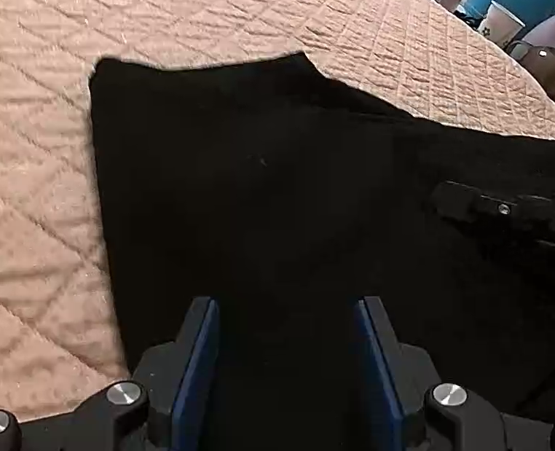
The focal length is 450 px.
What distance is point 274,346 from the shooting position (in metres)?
0.14

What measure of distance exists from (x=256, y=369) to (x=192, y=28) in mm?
215

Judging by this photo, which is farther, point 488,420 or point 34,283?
point 34,283

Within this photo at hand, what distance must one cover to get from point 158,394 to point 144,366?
0.01 metres

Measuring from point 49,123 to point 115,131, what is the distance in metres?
0.03

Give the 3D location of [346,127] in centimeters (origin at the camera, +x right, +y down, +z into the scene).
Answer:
(3.6, -5.1, 22.6)

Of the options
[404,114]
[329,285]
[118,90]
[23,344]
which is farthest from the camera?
[404,114]

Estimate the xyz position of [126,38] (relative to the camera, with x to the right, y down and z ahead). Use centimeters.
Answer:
(-8.4, -10.1, 22.1)

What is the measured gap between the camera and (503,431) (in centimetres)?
6.9

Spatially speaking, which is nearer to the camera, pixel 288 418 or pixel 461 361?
pixel 288 418

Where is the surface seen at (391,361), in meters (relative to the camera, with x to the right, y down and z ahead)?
(0.025, 0.030, 0.093)

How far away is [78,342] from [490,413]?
10.7 cm

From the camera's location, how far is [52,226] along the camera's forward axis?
0.447ft

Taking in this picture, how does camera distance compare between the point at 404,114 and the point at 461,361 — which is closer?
the point at 461,361

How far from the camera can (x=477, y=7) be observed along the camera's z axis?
27.55 inches

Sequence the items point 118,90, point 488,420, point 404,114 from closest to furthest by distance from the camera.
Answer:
1. point 488,420
2. point 118,90
3. point 404,114

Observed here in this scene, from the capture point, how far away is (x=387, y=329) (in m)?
0.10

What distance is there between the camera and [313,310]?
151 mm

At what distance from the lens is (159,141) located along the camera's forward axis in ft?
0.56

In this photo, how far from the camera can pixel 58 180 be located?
0.486 feet

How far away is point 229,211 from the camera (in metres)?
0.16

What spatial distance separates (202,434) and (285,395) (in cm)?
2.8

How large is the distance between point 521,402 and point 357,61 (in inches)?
10.78
